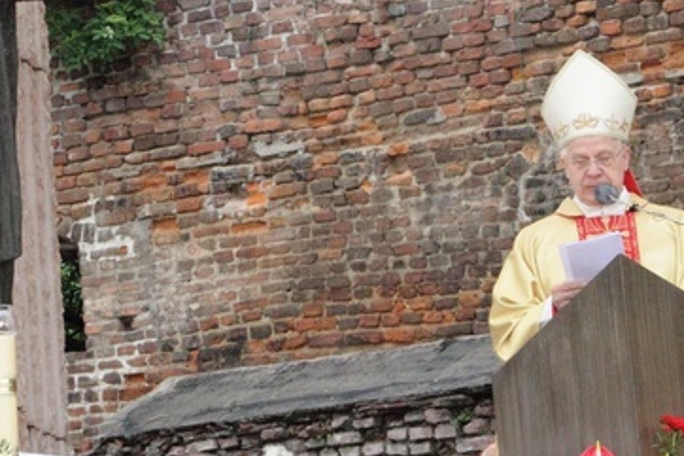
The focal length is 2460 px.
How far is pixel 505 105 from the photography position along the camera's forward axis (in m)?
13.7

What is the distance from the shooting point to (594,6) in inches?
535

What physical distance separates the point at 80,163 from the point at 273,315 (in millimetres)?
1524

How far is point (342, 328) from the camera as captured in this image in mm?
13945

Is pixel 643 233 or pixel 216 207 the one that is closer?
pixel 643 233

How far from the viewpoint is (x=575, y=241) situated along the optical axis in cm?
610

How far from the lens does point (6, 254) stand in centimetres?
646

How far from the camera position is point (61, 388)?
7269 mm

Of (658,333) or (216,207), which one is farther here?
(216,207)

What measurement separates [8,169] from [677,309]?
2.09 metres

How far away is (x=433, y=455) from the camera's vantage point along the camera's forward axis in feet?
41.7

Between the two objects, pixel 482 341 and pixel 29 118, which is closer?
pixel 29 118

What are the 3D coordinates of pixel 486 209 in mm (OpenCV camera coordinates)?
(801, -105, 13658)

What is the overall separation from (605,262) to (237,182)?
8.71 meters

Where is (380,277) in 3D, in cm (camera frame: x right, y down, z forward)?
(22, 28, 1389)

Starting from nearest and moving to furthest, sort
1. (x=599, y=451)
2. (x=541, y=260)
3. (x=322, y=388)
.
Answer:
(x=599, y=451) < (x=541, y=260) < (x=322, y=388)

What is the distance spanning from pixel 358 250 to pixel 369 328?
0.45 meters

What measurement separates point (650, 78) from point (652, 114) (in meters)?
0.20

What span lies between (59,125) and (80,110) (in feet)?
0.53

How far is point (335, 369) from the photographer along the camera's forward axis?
13.6 metres

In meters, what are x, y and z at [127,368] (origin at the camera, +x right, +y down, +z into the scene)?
(-1.24, 0.81, 14.30)

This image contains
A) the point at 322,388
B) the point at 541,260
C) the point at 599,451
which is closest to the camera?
the point at 599,451

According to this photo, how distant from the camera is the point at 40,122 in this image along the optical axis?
7.44 meters
